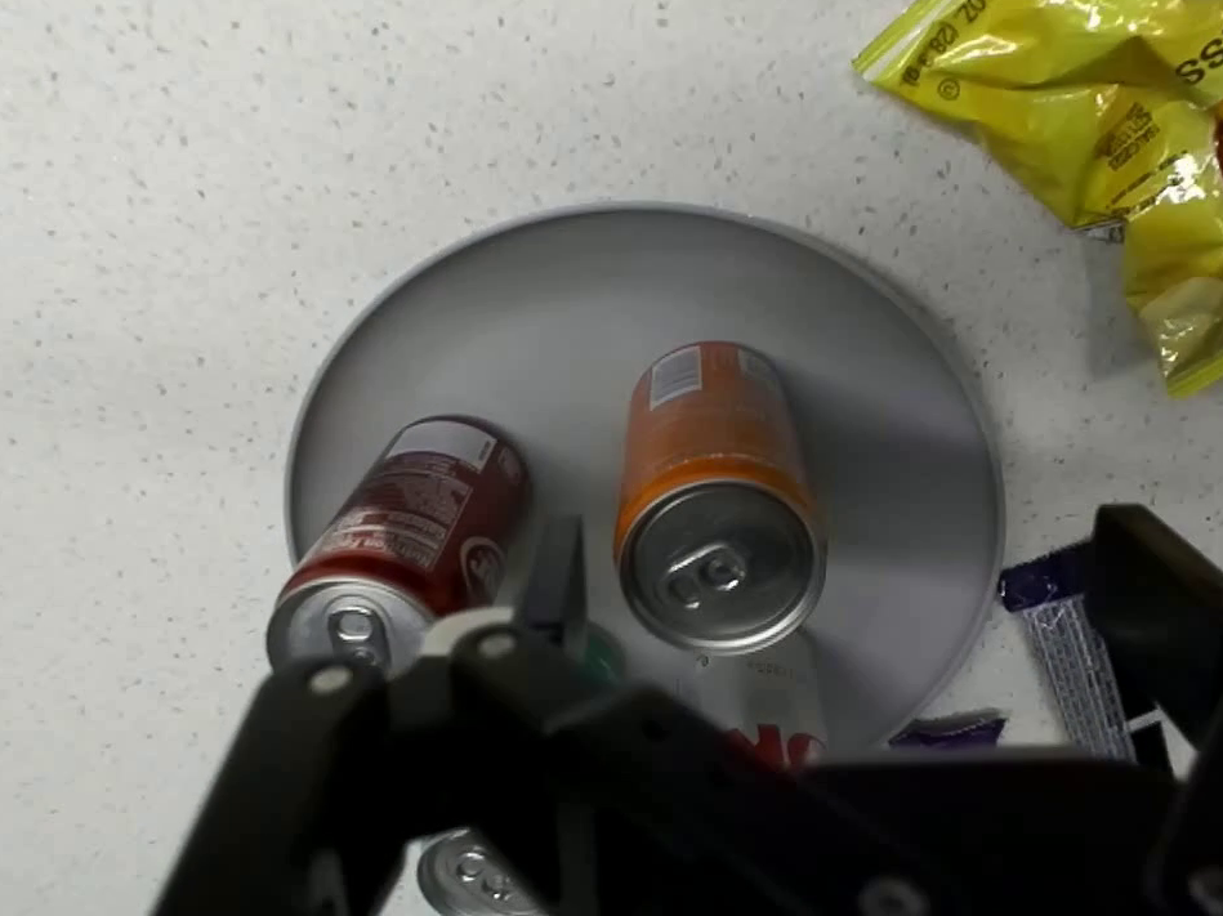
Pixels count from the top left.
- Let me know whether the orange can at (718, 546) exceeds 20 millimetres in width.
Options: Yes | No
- Yes
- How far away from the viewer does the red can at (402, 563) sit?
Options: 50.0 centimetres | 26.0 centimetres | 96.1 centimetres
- 26.0 centimetres
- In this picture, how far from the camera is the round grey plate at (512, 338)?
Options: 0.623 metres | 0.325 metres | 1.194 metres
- 0.325 metres
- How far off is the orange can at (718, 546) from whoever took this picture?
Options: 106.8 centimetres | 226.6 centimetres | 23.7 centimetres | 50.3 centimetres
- 23.7 centimetres
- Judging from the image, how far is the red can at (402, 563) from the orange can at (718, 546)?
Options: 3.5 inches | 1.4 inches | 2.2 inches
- 3.5 inches
